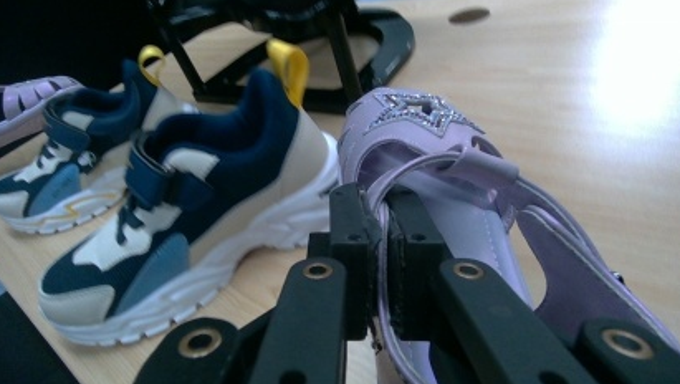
1. If I'm looking through this camera, how far away is point [78, 57]?
0.98 meters
2. If I'm looking through this camera, how far away is point [445, 176]?
0.11 meters
3. If I'm looking through this camera, how far away is point [525, 133]?
0.27 meters
4. If I'm looking through this camera, how far away is point [363, 43]?
0.47 meters
5. If I'm looking through this camera, how far away is point [255, 330]?
0.06 meters
